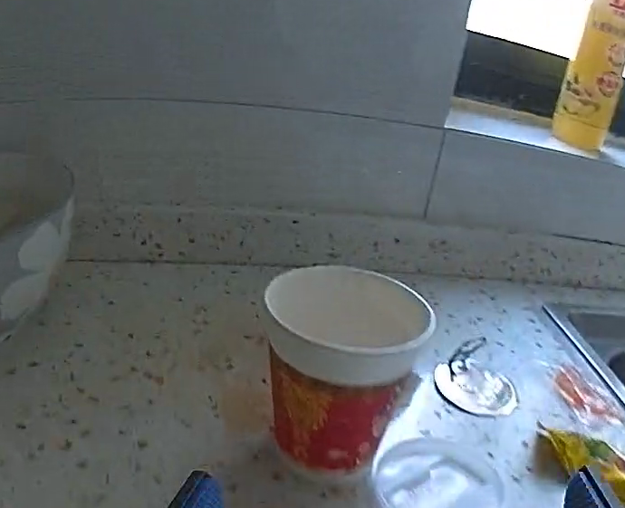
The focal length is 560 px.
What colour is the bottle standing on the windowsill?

The bottle on the windowsill is yellow.

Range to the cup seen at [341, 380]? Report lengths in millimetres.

Maybe 217 millimetres.

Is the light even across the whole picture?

No, the window at the top right is very bright while the wall is in dim, greyish light.

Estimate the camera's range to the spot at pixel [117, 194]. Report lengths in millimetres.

I'd estimate 424 millimetres.

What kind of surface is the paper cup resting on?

A pale, speckled countertop.

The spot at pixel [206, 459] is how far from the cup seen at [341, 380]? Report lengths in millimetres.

It's about 92 millimetres.

